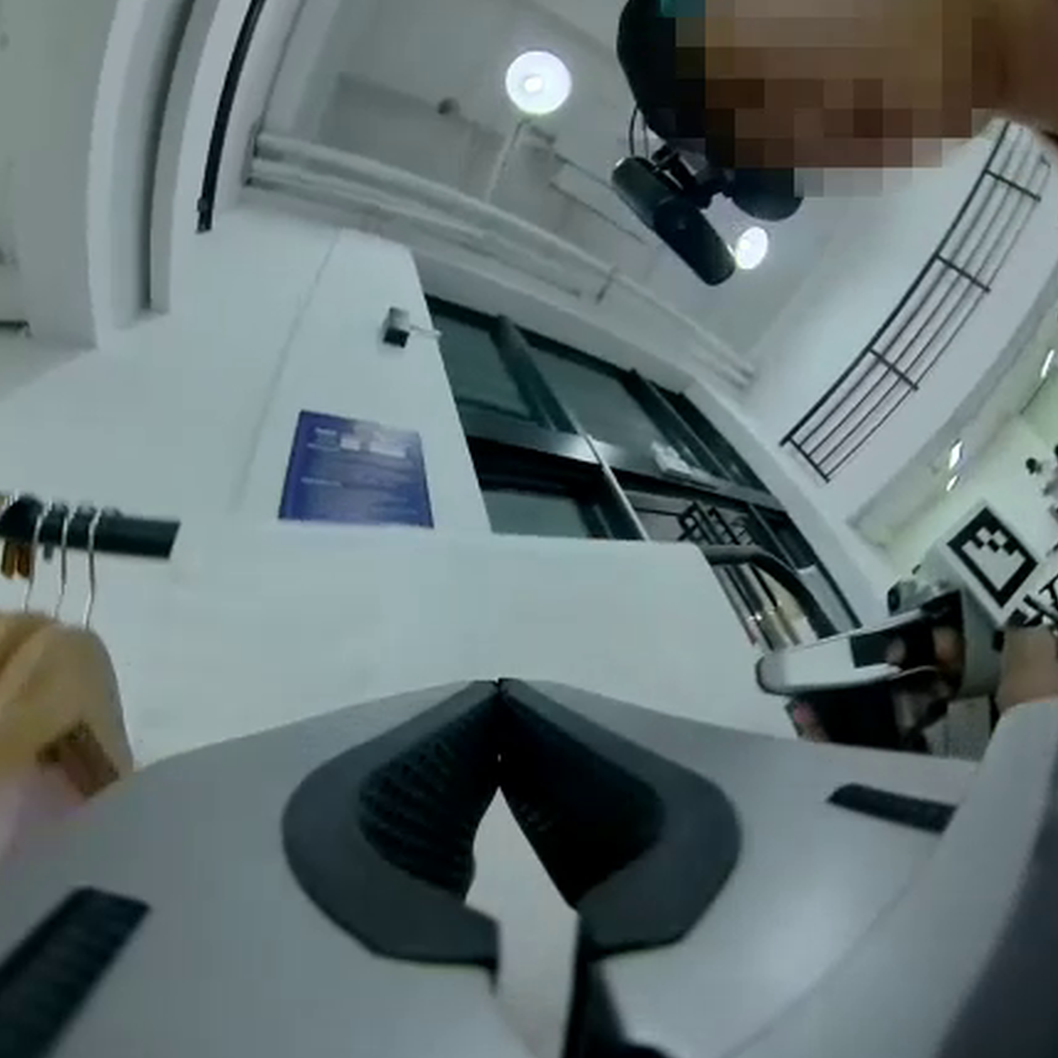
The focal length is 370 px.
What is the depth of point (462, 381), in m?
2.317
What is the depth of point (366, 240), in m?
2.249
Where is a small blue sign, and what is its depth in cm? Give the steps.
Location: (356, 469)
Edges: (288, 463), (427, 483)
Size in pixels = sqrt((427 - 288)^2 + (483 - 463)^2) = 140 px
True size: about 29.8 cm
Depth = focal length * true size / size in pixels = 370 * 29.8 / 140 = 78.8 cm
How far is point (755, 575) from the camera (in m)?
1.921
